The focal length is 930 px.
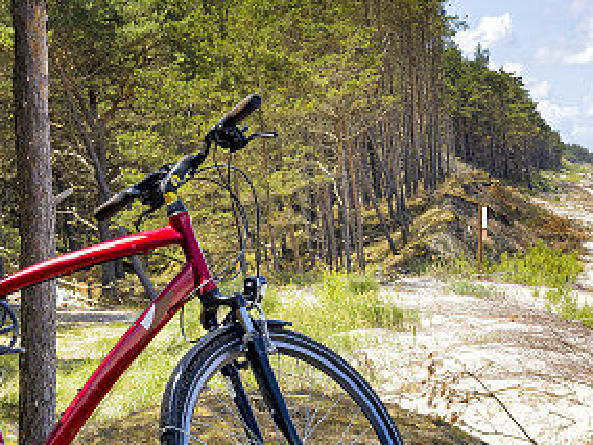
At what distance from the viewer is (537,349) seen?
1046 centimetres

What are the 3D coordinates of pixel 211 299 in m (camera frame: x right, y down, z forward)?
(-0.33, 0.30, 3.62)

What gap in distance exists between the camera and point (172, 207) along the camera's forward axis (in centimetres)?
357

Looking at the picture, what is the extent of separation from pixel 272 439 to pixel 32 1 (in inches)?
176

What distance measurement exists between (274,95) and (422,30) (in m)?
27.2

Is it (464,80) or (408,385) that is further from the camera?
(464,80)

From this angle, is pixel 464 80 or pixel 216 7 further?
pixel 464 80

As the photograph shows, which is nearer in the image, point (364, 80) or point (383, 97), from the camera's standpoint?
point (364, 80)

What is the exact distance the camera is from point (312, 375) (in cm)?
369

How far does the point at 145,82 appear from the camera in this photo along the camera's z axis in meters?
35.2

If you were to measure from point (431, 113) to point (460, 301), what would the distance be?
44.9m

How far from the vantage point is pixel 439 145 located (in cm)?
6572

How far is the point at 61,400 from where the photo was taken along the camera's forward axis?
548 inches

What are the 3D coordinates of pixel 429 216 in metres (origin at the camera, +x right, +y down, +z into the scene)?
(6.13, -0.26, 43.13)

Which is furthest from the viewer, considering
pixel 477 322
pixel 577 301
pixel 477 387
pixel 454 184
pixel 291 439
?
pixel 454 184

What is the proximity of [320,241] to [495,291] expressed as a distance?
20.9 m

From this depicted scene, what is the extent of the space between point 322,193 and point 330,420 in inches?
1309

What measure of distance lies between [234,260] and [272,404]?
0.62m

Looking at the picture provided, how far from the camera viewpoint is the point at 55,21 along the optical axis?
109 feet

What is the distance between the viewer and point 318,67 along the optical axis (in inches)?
1282

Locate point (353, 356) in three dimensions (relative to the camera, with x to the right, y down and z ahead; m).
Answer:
(0.66, 1.55, 10.69)

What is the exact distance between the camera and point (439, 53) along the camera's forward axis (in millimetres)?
60869

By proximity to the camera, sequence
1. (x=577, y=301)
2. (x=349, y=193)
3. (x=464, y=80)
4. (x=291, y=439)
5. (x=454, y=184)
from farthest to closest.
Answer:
(x=464, y=80) > (x=454, y=184) > (x=349, y=193) > (x=577, y=301) > (x=291, y=439)
